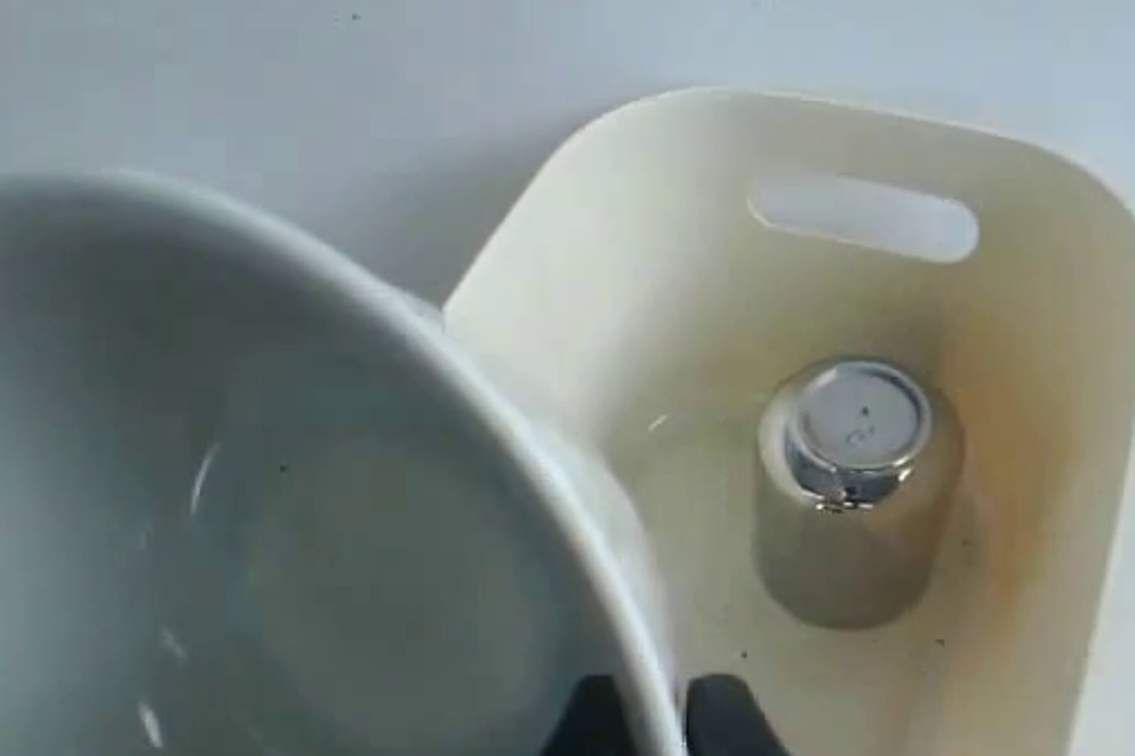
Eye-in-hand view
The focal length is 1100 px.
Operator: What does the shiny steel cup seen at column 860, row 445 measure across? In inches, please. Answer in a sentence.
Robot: The shiny steel cup seen at column 860, row 445 measures 2.4 in across.
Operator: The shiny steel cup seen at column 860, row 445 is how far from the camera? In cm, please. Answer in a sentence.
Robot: The z-distance from the camera to the shiny steel cup seen at column 860, row 445 is 33.6 cm.
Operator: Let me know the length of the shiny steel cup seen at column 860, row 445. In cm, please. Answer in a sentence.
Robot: The estimated length of the shiny steel cup seen at column 860, row 445 is 9.4 cm.
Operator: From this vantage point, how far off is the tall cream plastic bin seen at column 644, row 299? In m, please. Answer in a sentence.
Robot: The distance from the camera to the tall cream plastic bin seen at column 644, row 299 is 0.395 m.
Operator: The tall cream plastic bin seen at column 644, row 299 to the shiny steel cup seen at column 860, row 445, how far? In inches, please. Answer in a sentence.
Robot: The estimated distance from the shiny steel cup seen at column 860, row 445 to the tall cream plastic bin seen at column 644, row 299 is 4.0 in.
